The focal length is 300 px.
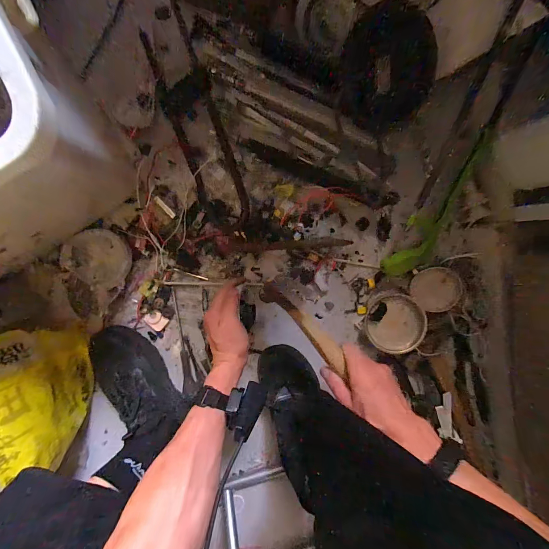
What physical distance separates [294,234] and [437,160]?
0.884 ft

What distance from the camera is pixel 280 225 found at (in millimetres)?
528

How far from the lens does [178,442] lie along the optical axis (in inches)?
13.31

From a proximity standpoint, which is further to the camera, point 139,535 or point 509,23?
point 509,23

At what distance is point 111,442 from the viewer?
0.554 meters

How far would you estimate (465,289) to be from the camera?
54.6 cm

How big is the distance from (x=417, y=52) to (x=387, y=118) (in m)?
0.090

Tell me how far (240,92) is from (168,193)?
7.88 inches

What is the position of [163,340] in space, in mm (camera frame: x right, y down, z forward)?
(-202, 121, 539)

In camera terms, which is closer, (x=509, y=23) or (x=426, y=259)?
(x=509, y=23)

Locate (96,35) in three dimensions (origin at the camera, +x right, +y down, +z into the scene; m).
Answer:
(-0.280, -0.377, 0.464)

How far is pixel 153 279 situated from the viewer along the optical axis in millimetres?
520

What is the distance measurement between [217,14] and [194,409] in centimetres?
56.9

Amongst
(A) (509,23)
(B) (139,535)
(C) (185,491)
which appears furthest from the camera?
(A) (509,23)

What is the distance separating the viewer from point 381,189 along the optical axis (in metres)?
0.523

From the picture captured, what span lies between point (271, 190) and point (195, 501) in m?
0.438

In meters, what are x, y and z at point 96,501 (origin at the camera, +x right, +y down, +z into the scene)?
(-0.210, 0.268, 0.348)

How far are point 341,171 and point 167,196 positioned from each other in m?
0.302

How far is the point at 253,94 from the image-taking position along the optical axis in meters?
0.478

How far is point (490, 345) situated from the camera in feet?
1.811

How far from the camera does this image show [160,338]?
53.8cm

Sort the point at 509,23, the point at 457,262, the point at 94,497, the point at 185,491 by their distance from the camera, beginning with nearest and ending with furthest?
the point at 185,491
the point at 94,497
the point at 509,23
the point at 457,262

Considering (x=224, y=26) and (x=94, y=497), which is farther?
(x=224, y=26)
